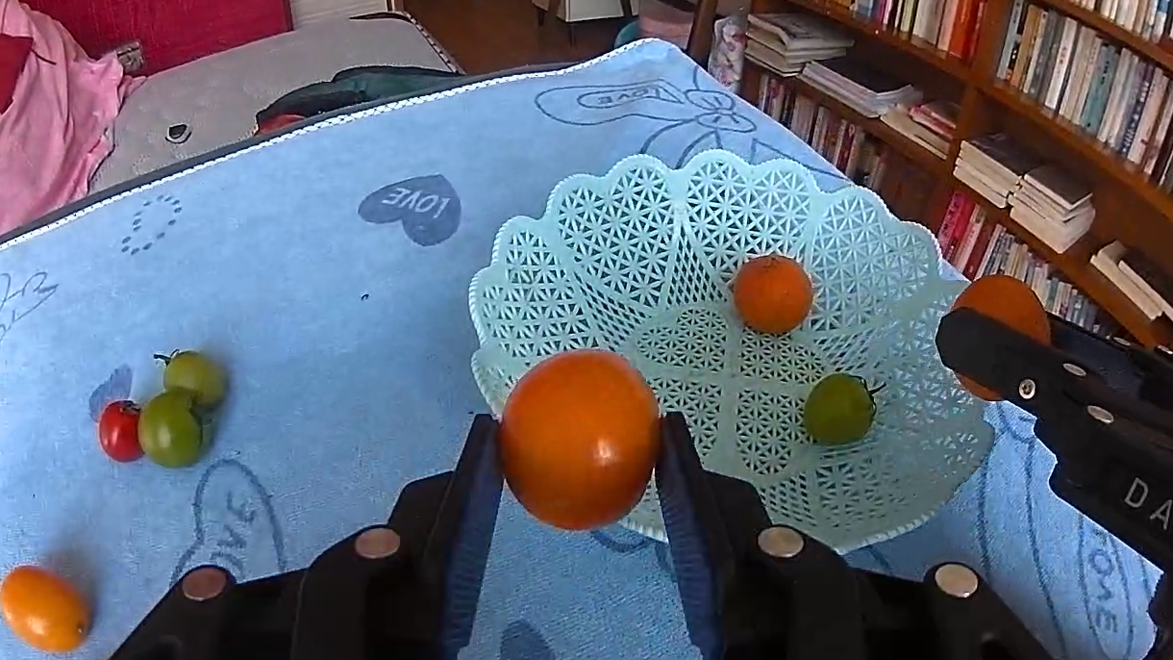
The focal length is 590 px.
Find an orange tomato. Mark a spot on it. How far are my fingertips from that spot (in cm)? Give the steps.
Where the fingertips would meet: pixel (577, 433), depth ≈ 13.1 cm
Orange tomato: pixel (582, 418), depth ≈ 10.7 cm
Forward = object depth - fingertip depth = 10.7 - 13.1 = -2.4 cm
Right of the fingertips ≈ 0.1 cm
Down from the fingertips ≈ -0.9 cm
Total distance = √(forward² + right² + down²) = √((-2.4)² + 0.1² + (-0.9)²) = 2.6 cm
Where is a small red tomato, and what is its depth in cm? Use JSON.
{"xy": [116, 423], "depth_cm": 20.1}
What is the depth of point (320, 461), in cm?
22.6
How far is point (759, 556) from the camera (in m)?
0.075
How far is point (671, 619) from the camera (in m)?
0.183
